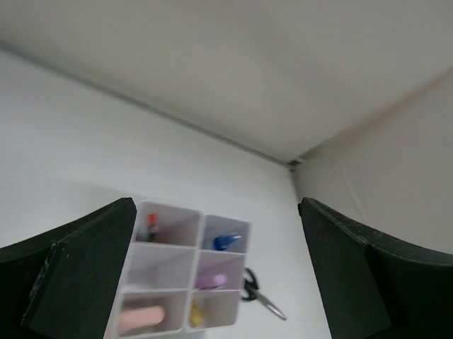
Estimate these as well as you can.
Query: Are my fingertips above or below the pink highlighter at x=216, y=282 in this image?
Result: above
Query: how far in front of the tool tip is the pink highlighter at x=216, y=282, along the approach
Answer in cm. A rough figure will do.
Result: 5 cm
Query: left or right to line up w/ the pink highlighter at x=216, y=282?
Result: left
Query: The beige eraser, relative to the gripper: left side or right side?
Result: left
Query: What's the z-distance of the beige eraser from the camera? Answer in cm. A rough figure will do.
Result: 36 cm
